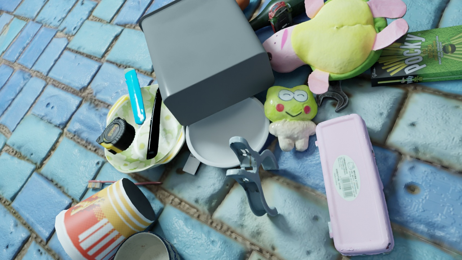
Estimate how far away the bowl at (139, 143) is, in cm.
66.3
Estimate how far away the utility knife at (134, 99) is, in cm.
67.0
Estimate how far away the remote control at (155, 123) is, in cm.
60.7
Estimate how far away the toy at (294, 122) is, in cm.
54.8
